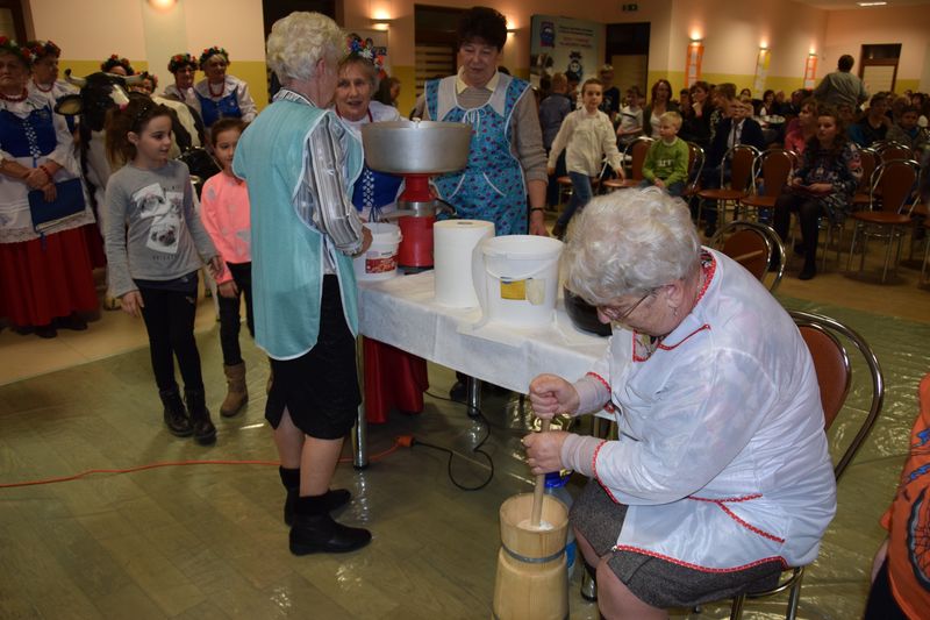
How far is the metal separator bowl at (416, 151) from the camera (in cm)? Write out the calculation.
Edges: (362, 148), (469, 148)
Physical span ≈ 31.5 cm
Span in pixels = 469 - 362 = 107 px
Focal length ≈ 690 px
Distance = focal length · physical span / span in pixels = 690 · 31.5 / 107 = 203.1 cm
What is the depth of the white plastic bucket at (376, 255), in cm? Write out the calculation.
Edges: (377, 222), (377, 280)
Physical span ≈ 18.5 cm
Span in pixels = 280 - 222 = 58 px
Distance = focal length · physical span / span in pixels = 690 · 18.5 / 58 = 220.1 cm
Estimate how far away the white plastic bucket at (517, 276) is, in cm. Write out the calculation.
Edges: (517, 235), (517, 327)
Physical span ≈ 23.6 cm
Span in pixels = 327 - 235 = 92 px
Distance = focal length · physical span / span in pixels = 690 · 23.6 / 92 = 177.0 cm
